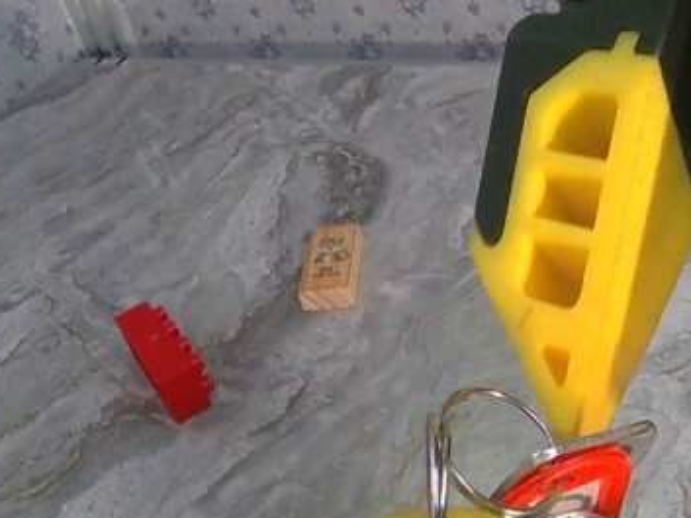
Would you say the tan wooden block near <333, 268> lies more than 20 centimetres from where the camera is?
Yes
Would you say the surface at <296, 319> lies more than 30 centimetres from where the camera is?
Yes
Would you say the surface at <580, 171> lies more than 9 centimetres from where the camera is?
Yes
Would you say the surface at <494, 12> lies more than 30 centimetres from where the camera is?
Yes
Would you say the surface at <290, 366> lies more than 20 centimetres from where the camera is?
Yes
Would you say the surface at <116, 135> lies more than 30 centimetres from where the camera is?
Yes
